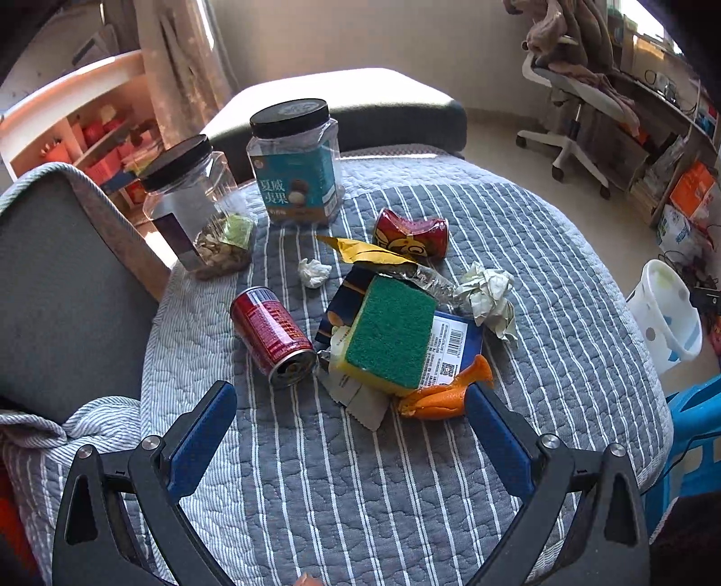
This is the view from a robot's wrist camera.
Are the camera and the spot at x=368, y=428 separated by more than 20 inches? (Y/N) Answer: N
depth from camera for the spot at x=482, y=310
In inches, please. Answer: Around 8.6 inches.
How far does the spot at x=482, y=310 sit from the spot at x=478, y=235, in inches? Answer: Best guess: 6.1 inches.
Along the viewing direction, how far away is the spot at x=461, y=469, in inches? Answer: I'd estimate 7.4 inches.
